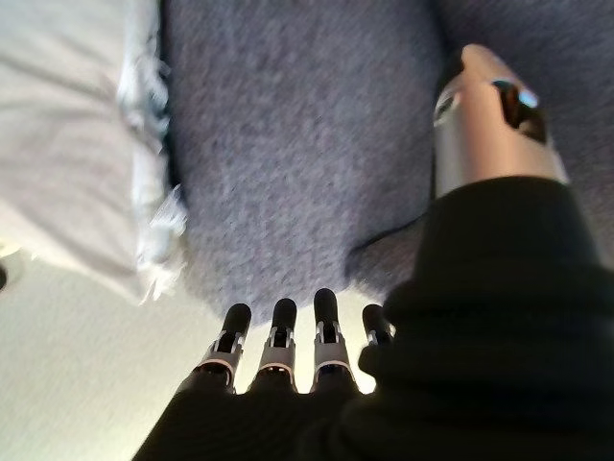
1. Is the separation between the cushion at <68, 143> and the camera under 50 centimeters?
yes
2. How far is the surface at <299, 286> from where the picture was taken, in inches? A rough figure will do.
13
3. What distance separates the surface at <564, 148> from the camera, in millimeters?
514
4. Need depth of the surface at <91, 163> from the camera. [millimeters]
244
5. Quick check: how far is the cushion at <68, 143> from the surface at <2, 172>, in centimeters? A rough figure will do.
6
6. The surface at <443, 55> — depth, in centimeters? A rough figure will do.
52
